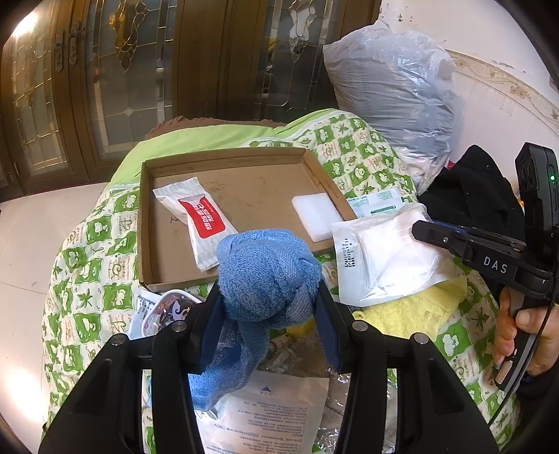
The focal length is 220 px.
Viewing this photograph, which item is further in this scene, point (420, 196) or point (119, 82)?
point (119, 82)

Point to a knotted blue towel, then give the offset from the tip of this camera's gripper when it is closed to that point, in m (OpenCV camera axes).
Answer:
[265,272], offset (-0.002, -0.014, -0.030)

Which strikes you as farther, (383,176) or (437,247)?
(383,176)

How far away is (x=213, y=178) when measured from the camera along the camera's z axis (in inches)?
13.32

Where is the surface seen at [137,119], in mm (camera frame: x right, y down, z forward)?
(-698, -578, 876)

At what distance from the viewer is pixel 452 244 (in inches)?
5.15

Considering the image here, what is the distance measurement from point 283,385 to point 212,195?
10.61 inches

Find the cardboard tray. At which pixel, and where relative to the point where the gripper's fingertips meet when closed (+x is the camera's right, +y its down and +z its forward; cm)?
[223, 157], offset (-7.7, -15.6, 21.4)

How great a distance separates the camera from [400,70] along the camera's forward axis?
0.338 m

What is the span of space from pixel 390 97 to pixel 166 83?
0.972m

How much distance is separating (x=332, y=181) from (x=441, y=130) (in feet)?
1.189

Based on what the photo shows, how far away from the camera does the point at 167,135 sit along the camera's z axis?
1.421ft

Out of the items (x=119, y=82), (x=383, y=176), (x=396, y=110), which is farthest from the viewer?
(x=119, y=82)

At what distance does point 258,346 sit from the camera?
109 mm

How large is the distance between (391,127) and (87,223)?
656 millimetres

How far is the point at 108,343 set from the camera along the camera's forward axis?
0.058 meters

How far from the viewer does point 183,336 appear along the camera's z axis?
7.0 centimetres

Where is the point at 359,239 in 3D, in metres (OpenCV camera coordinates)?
(0.093, 0.011, 0.209)

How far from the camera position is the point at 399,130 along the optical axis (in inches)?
16.41
